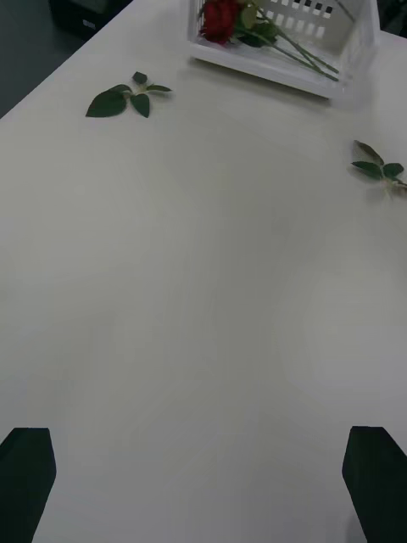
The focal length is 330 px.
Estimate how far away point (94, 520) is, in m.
0.275
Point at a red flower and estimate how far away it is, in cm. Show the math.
Location: (220, 19)
Opposite edges: (203, 19), (236, 23)
Apparent size = sqrt((236 - 203)^2 + (23 - 19)^2) = 33 px
Physical size ≈ 6.8 cm
Distance from the camera = focal length * physical size / apparent size = 330 * 6.8 / 33 = 68.0 cm
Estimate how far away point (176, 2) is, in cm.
80.1
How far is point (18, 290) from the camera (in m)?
0.367
